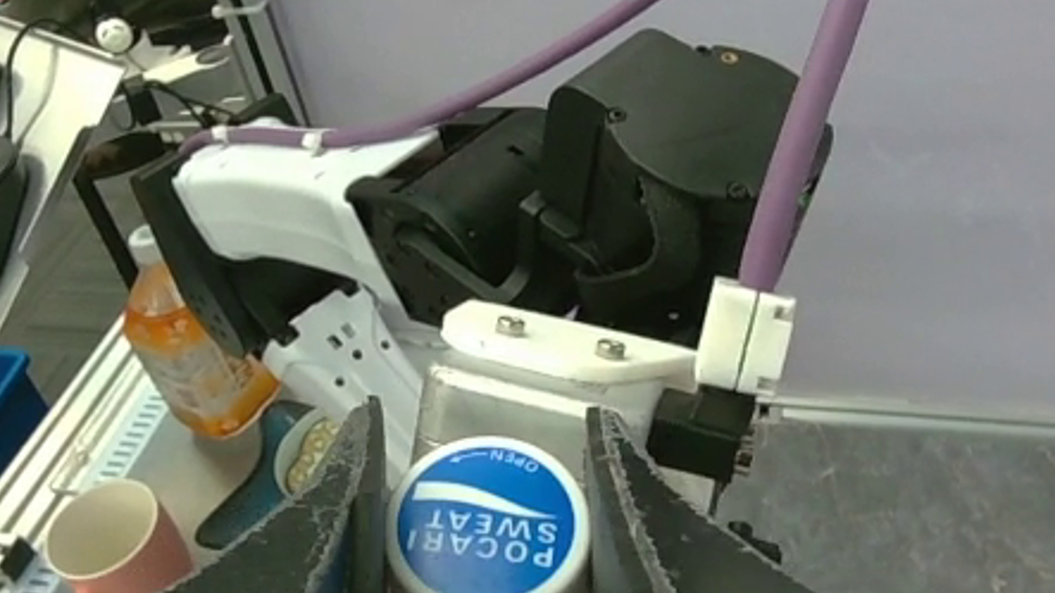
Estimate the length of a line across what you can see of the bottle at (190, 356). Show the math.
Actual size ≈ 15.8 cm
Endpoints: (133, 288), (248, 425)
Size in the image = √((248 - 133)² + (425 - 288)²) = 179 px
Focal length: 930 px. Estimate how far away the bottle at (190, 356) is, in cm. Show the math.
Depth = focal length × actual size / size in the image = 930 × 15.8 / 179 = 82.1 cm
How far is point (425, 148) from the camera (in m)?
0.345
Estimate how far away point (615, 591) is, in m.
0.085
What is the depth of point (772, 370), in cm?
16.1
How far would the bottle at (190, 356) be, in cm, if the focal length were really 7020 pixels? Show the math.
Depth = focal length × actual size / size in the image = 7020 × 15.8 / 179 = 619.6 cm
